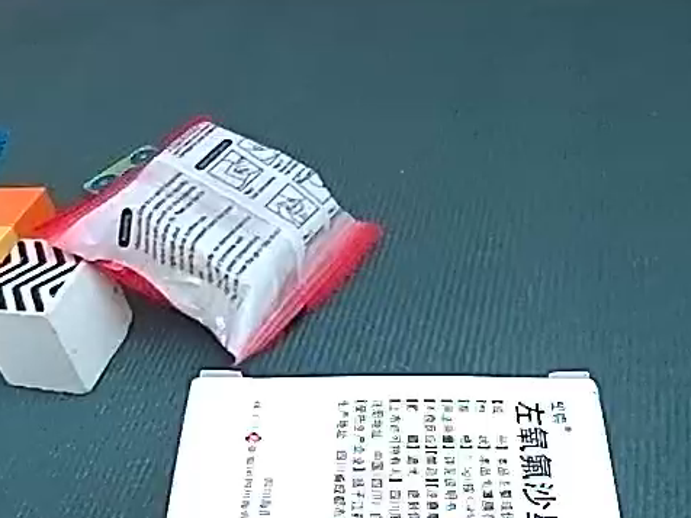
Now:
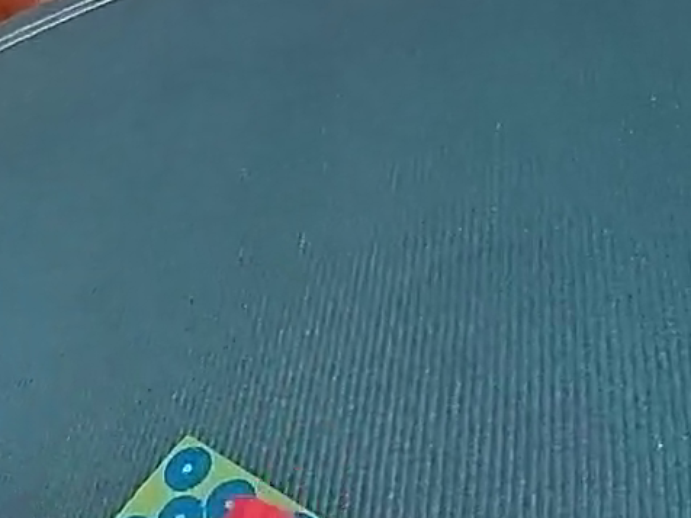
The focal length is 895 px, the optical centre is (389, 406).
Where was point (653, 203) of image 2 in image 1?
[444, 82]
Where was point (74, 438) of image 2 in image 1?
[72, 167]
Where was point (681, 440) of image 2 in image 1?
[418, 171]
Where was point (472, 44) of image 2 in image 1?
[370, 3]
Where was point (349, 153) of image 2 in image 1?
[276, 48]
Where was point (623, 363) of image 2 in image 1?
[398, 142]
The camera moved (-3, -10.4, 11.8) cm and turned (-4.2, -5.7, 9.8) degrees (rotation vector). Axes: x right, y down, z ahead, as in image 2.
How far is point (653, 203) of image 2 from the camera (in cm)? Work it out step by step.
Same point in image 1: (444, 82)
Lens distortion: too large to triangulate
Depth by eye ≈ 18.8 cm
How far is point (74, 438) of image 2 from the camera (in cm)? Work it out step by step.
Same point in image 1: (72, 167)
Lens distortion: too large to triangulate
Depth by eye ≈ 20.7 cm
